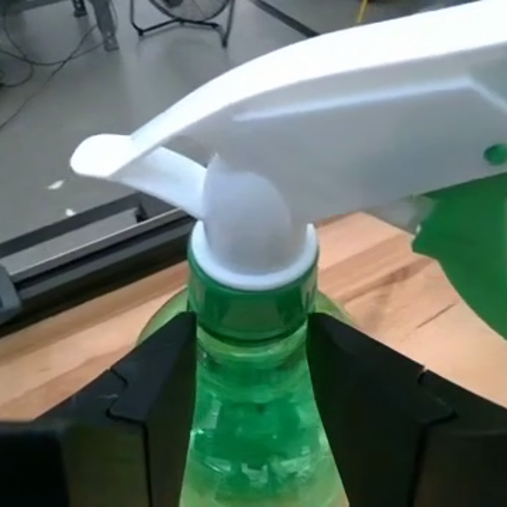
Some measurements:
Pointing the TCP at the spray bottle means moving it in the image up.
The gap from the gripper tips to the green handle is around 2 inches.
